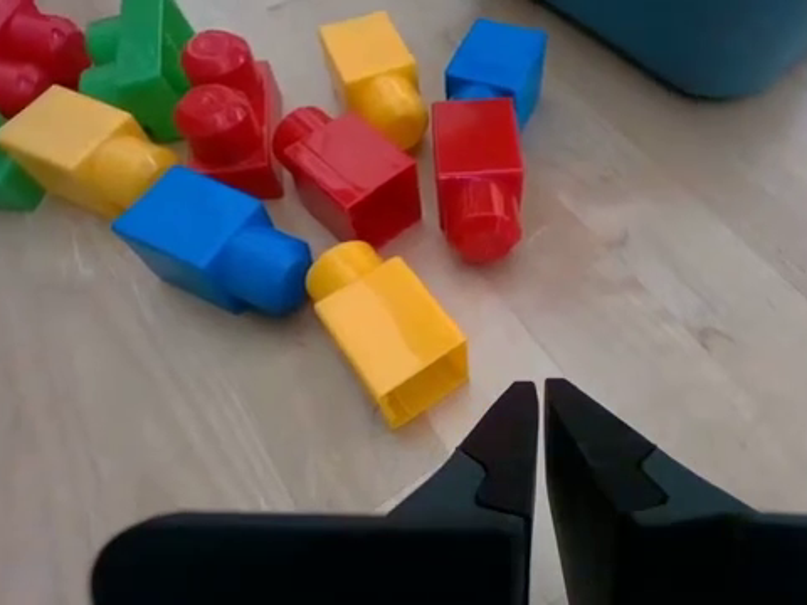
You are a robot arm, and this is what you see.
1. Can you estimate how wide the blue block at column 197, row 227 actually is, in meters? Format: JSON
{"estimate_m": 0.038}
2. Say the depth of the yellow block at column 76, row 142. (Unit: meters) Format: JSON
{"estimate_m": 0.195}
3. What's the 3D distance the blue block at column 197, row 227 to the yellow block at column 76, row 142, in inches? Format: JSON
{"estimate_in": 2.6}
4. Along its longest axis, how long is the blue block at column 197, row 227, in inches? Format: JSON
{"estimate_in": 2.4}
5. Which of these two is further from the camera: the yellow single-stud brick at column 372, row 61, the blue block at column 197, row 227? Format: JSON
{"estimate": "yellow single-stud brick"}
